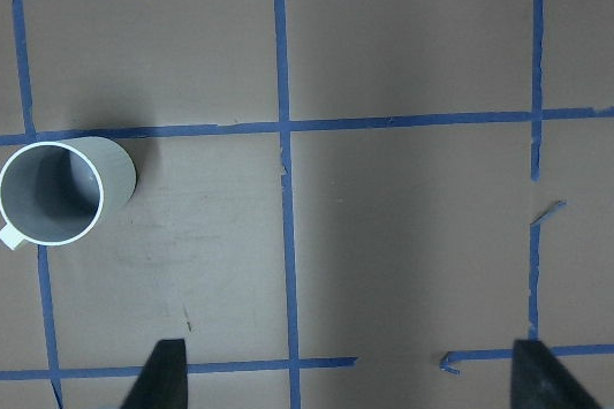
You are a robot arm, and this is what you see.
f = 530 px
**Question:** distance from fingertips to the cup seen at (59,188)?
(A) 9 centimetres (B) 43 centimetres (C) 20 centimetres
**Answer:** B

